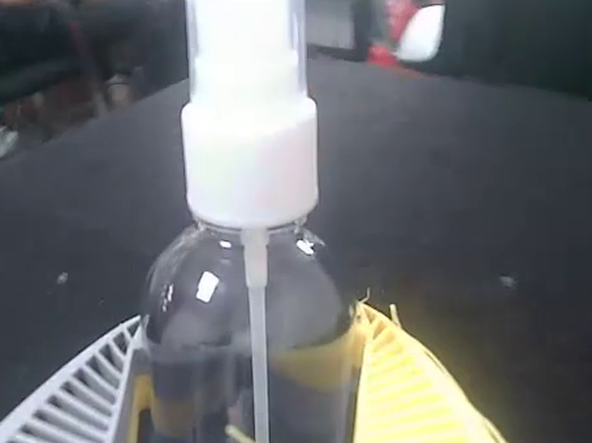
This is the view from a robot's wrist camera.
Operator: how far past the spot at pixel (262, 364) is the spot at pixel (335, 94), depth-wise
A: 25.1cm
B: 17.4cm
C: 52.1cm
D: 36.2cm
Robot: D
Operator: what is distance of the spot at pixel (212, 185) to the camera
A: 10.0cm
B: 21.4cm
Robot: A
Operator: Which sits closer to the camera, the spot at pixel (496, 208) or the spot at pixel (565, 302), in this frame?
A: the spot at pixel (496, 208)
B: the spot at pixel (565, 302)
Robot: B
